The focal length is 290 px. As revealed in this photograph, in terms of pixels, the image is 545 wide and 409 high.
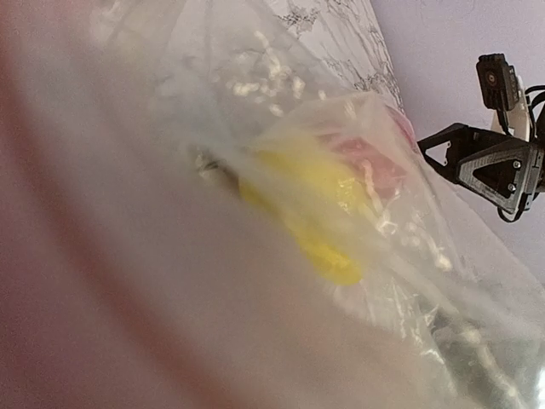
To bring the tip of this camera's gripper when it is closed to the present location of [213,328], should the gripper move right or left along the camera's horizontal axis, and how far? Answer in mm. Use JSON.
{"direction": "left", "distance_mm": 30}

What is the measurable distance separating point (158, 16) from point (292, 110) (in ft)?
0.361

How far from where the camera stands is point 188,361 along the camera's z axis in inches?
4.25

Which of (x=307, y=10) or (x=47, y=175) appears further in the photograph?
(x=307, y=10)

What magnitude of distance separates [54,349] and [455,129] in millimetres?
343

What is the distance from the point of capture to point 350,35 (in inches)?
13.11

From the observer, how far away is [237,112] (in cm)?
14.9

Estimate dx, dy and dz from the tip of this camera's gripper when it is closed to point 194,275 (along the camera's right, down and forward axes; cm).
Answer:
(-3.7, -2.5, 2.5)

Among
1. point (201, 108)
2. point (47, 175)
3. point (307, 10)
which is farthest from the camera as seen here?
point (307, 10)

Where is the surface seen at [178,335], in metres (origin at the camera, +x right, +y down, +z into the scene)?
(-0.041, 0.052, 0.107)

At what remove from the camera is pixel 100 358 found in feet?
0.258

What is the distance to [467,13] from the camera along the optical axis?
435 mm

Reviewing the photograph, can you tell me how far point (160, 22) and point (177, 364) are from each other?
6.12 inches

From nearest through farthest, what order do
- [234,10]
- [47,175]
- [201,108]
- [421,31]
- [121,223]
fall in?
[47,175]
[121,223]
[201,108]
[234,10]
[421,31]

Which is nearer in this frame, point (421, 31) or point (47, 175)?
point (47, 175)

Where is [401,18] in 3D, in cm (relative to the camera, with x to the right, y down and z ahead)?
(28.4, -44.1, 51.8)

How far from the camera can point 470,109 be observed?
50.3 centimetres

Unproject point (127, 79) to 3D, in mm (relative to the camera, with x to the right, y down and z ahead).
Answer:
(-62, -53, 98)

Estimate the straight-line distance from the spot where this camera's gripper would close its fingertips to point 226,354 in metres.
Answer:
0.044

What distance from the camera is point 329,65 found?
25.7 centimetres

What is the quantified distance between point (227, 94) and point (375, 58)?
1.292 feet

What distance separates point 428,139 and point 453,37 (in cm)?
44.4

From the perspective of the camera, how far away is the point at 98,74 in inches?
3.47

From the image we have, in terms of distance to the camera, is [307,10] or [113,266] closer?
[113,266]

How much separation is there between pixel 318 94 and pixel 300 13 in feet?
0.282

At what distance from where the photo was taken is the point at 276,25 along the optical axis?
0.623 ft

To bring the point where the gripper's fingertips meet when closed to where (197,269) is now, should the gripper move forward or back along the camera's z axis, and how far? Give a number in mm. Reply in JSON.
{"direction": "forward", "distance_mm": 27}
